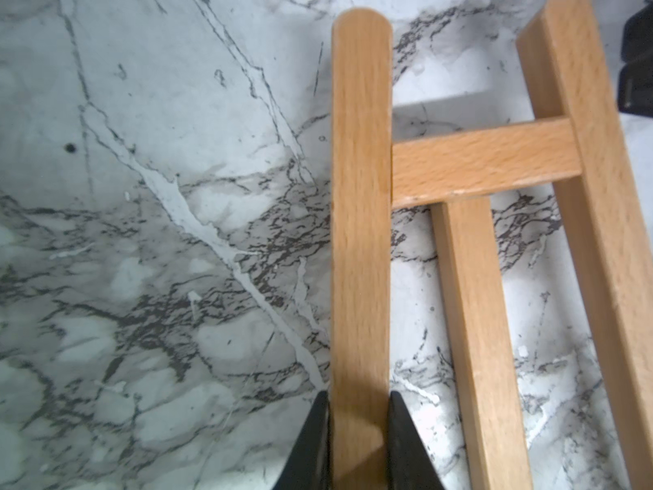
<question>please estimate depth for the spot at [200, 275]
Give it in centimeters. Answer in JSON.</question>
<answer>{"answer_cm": 10.1}</answer>
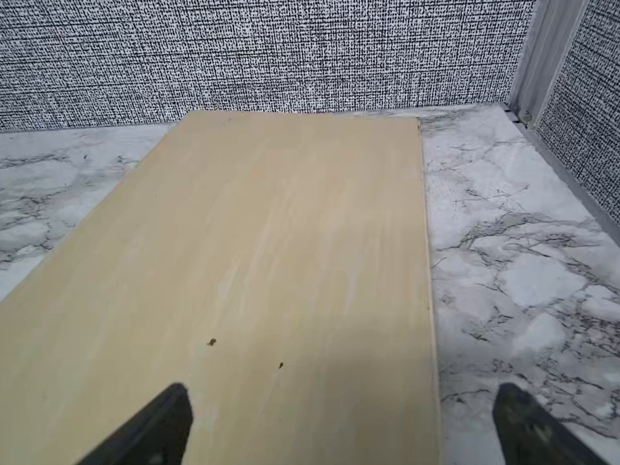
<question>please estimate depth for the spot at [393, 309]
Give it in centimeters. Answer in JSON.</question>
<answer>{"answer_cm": 20.4}</answer>
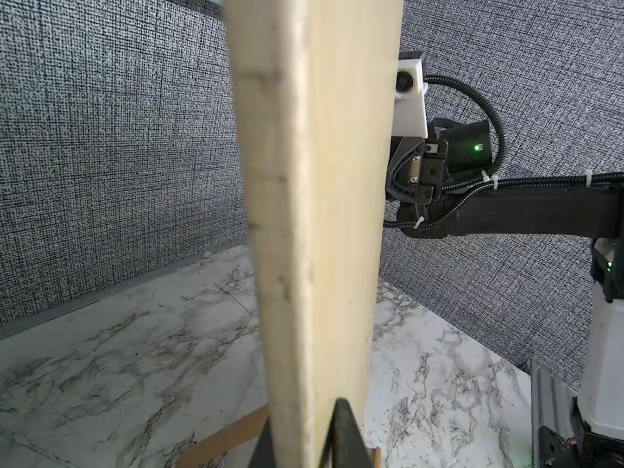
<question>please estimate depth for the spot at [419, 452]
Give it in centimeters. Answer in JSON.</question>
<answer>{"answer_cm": 47.3}</answer>
